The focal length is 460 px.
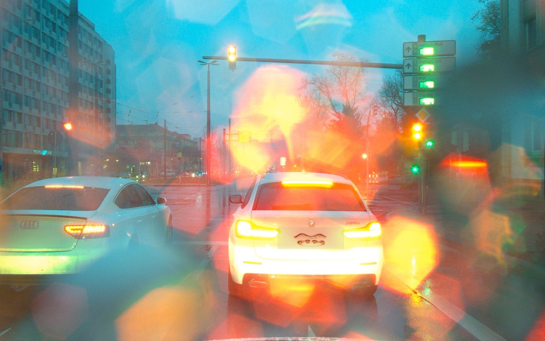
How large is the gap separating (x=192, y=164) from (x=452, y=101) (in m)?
31.8

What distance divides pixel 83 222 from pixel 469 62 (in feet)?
47.4

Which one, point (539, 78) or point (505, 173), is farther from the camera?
point (505, 173)

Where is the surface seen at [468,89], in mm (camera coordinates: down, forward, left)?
(-2599, 15952, -6681)

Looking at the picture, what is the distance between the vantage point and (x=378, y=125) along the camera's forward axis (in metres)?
16.7

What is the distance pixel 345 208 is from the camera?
488 centimetres

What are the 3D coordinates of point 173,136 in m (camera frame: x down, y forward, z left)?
(-3.12, 48.32, 10.92)

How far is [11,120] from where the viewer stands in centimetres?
6920

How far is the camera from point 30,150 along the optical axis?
74.0 meters

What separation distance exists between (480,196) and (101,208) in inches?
596

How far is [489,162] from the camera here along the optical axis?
15.9 meters

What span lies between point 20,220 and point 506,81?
1832 centimetres

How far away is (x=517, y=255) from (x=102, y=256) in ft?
23.0

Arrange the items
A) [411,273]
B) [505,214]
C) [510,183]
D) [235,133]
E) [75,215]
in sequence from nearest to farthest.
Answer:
[411,273]
[75,215]
[505,214]
[510,183]
[235,133]

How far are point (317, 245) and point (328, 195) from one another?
52 cm

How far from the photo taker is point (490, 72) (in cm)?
1564

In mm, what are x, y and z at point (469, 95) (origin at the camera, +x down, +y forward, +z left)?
(-2376, 15933, -6673)

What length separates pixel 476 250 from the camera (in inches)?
358

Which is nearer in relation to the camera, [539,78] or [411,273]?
[411,273]

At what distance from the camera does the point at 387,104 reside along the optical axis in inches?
654

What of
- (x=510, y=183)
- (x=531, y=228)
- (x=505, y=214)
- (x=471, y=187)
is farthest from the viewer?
(x=510, y=183)

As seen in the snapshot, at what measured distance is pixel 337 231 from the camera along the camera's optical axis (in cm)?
489

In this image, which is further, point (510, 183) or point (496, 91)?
point (510, 183)
